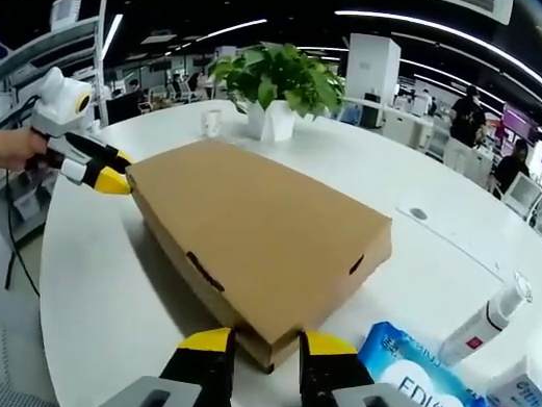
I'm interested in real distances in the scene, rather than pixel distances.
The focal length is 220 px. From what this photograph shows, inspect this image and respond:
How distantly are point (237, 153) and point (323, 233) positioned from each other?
0.561 feet

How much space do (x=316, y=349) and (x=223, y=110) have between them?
1.23 m

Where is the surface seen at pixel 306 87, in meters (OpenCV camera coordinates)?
(0.093, -0.306, 0.519)

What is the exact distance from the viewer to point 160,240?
0.18m

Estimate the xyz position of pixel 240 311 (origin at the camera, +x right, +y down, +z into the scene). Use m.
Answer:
(-0.015, 0.054, 0.100)

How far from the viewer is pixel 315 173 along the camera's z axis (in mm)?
466

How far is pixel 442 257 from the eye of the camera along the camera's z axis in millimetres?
264

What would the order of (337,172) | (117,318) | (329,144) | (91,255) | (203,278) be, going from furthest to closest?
1. (329,144)
2. (337,172)
3. (91,255)
4. (117,318)
5. (203,278)

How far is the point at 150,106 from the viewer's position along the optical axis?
166.69 inches

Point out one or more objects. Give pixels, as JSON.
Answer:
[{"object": "small carton", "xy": [518, 386]}, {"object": "white pump bottle", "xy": [487, 319]}]

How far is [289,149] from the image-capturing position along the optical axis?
0.58 m

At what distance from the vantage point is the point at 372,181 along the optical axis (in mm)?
459

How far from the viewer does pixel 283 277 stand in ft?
0.39

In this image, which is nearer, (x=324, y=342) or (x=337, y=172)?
(x=324, y=342)

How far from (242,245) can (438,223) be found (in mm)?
402

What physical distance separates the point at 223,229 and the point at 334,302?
0.09m

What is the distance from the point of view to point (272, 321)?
97 millimetres

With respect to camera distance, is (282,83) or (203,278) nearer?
(203,278)
